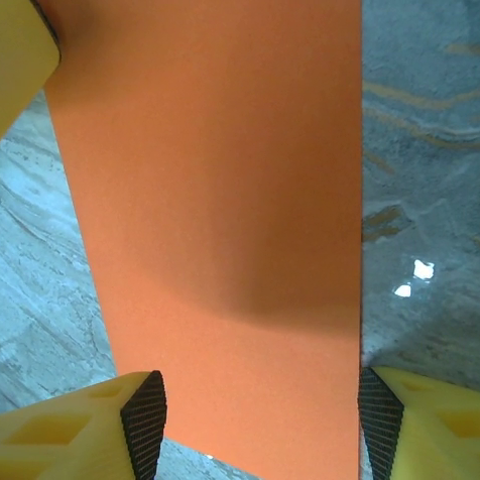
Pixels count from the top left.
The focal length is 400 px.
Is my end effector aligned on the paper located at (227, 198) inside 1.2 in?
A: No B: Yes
A

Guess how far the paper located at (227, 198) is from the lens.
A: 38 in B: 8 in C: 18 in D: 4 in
D

